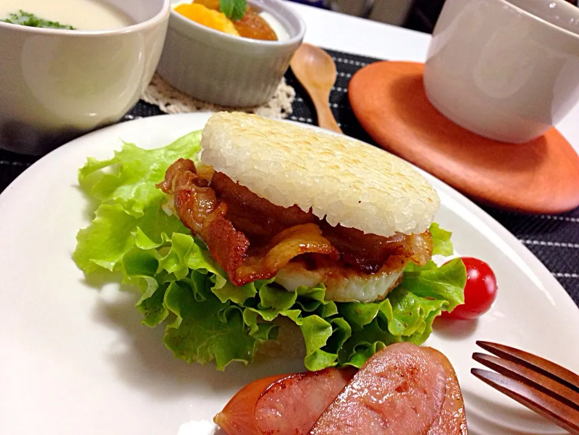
max dimension of the lace doily ... 8 cm
the toasted rice bun len ... 9 cm
approx. length of the rice burger ... 10 cm
